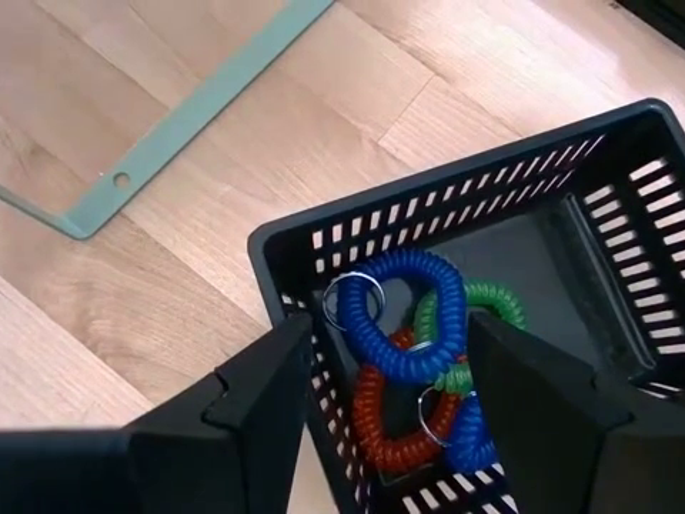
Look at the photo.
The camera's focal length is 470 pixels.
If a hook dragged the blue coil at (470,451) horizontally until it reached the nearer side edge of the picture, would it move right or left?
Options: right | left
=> right
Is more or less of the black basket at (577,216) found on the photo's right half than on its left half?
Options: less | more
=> more
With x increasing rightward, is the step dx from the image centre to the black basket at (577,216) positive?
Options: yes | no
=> yes
